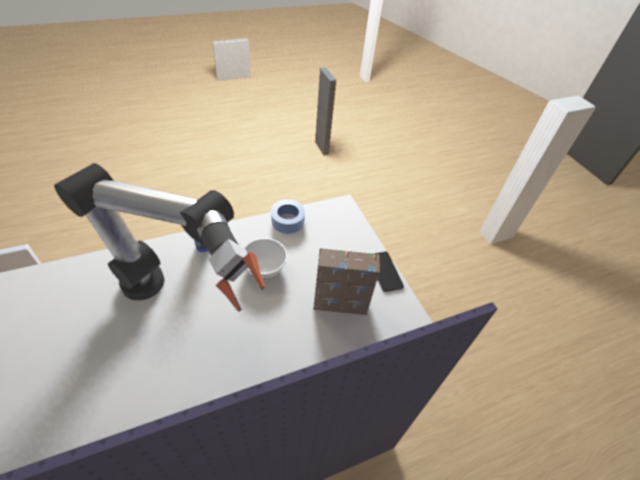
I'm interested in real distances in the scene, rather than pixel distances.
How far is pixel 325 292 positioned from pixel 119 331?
0.562 metres

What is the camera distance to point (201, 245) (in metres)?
1.249

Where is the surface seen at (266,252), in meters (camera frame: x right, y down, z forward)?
(-0.169, 0.040, 1.272)

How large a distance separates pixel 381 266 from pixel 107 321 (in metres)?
0.806

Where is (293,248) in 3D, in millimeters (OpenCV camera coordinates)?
(-86, 28, 1312)

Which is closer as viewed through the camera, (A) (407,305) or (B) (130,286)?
(B) (130,286)

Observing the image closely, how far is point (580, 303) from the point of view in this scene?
7.642 feet

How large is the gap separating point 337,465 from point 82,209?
1.271m

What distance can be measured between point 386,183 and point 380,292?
71.88 inches

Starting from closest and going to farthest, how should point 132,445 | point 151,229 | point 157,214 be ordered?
point 132,445
point 157,214
point 151,229

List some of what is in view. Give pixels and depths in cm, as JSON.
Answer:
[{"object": "phone", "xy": [388, 274], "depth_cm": 125.7}, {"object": "box", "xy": [345, 281], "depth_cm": 104.8}, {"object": "bowl", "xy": [268, 256], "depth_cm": 127.2}]

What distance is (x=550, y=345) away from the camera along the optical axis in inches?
83.97

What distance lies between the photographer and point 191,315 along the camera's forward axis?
3.687 feet

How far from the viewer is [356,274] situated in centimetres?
102.2

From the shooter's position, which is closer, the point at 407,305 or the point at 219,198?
the point at 219,198

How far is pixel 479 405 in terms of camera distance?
189.4 cm

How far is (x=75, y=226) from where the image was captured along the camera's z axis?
2454mm

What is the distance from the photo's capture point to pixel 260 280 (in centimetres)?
80.4
